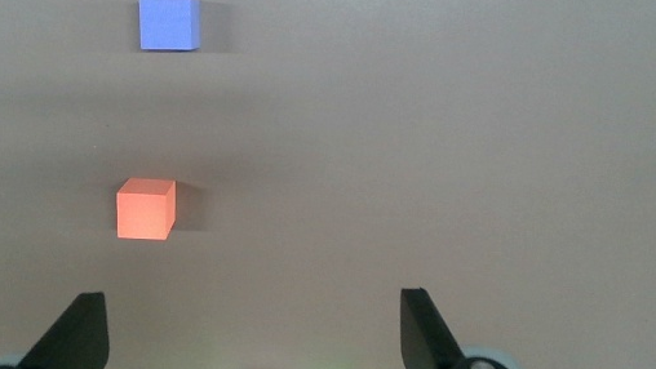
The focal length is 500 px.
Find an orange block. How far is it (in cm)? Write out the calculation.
Location: (145, 199)
Endpoints: (145, 179), (145, 238)
Span in the image = 238 − 179 = 59 px
Real span ≈ 7.5 cm
Depth = focal length × real span / span in the image = 500 × 7.5 / 59 = 63.6 cm
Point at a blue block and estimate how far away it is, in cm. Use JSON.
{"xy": [171, 18], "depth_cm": 57.1}
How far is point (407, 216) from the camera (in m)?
0.687
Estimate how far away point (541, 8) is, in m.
0.627
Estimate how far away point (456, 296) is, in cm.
71.3
